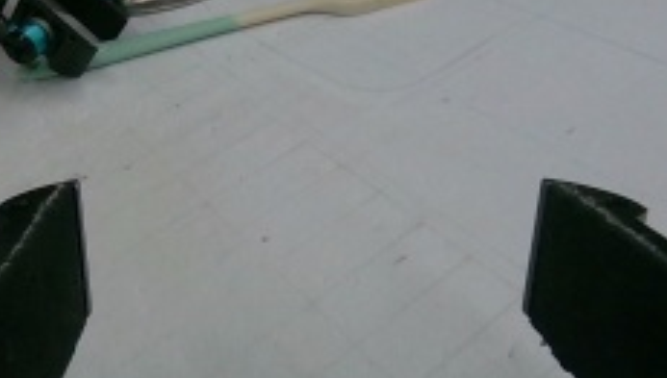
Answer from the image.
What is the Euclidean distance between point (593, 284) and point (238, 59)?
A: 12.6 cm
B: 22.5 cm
B: 22.5 cm
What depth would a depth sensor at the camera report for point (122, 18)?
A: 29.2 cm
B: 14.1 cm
A: 29.2 cm
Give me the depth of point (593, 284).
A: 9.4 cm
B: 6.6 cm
A: 9.4 cm
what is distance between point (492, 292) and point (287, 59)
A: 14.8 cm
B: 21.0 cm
A: 14.8 cm
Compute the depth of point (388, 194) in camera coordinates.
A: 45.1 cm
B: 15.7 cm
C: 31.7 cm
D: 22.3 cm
D: 22.3 cm
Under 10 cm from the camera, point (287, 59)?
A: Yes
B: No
B: No
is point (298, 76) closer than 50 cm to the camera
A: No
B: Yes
B: Yes
